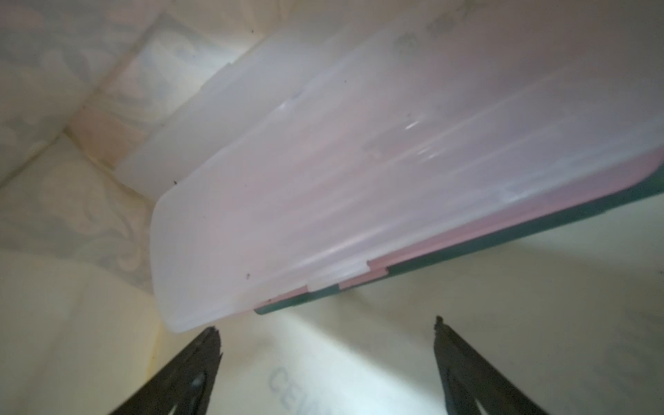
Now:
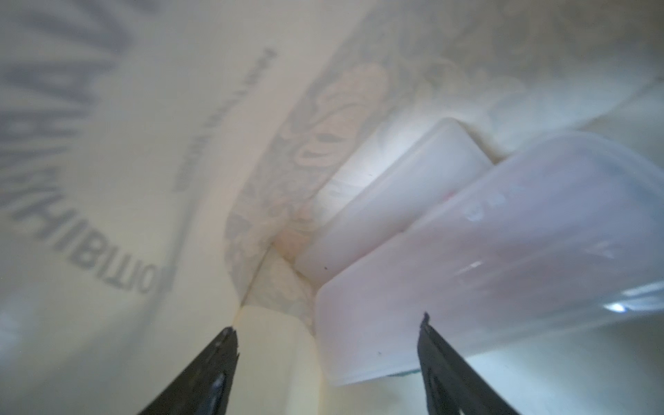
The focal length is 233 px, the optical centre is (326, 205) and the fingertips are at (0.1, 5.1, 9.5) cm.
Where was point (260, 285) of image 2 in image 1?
[6, 206]
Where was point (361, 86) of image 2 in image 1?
out of view
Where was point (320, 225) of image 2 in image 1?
[164, 114]
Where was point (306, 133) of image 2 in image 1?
out of view
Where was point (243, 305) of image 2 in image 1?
out of view
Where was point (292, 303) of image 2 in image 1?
[86, 239]
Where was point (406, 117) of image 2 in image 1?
out of view
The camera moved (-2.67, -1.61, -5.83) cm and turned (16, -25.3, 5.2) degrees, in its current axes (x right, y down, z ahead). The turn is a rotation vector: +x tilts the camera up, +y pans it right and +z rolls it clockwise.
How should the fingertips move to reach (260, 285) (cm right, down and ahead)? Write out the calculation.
Same point in image 1: (6, 206)
Lens distortion: small
Corrected for the turn = (6, 206) rotated by (-16, 25.3, -5.2) degrees = (195, 279)
Disparity in x = 195 - 260 = -65 px
Pixels from centre = 195 - 326 = -131 px
Depth = (focal length · move right - pixels from centre · move ahead) / disparity = (233 · (-2.67) - (-131) · (-5.83)) / (-65) = (-622.11 - 763.73) / (-65) = -1385.84 / (-65) = 21.3 cm
Right of the camera ≈ -6.1 cm
Down from the camera ≈ 6.8 cm
From the fingertips = (right, down, depth) - fingertips = (-6.1, 6.8, 21.3) - (0.1, 5.1, 9.5) = (-6.2, 1.7, 11.8) cm
Between the fingers? no
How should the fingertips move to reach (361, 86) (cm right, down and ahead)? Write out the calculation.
Same point in image 1: out of view, so can't triangulate
Depth ≈ 12.6 cm
Right of the camera ≈ 1.9 cm
Down from the camera ≈ -6.0 cm
From the fingertips = (right, down, depth) - fingertips = (1.9, -6.0, 12.6) - (0.1, 5.1, 9.5) = (1.8, -11.1, 3.1) cm
Between the fingers? no
